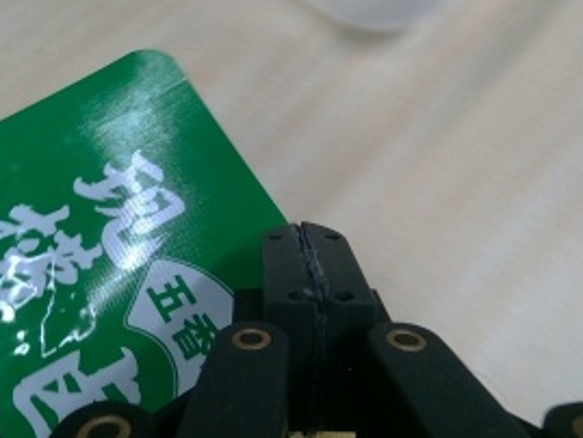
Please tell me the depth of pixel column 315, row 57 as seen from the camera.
~143 mm
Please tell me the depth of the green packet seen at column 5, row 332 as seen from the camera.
~86 mm
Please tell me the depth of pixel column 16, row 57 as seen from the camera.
~132 mm
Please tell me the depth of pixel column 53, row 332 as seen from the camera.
~87 mm
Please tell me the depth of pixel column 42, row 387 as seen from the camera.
~83 mm
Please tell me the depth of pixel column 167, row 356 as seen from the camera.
~88 mm
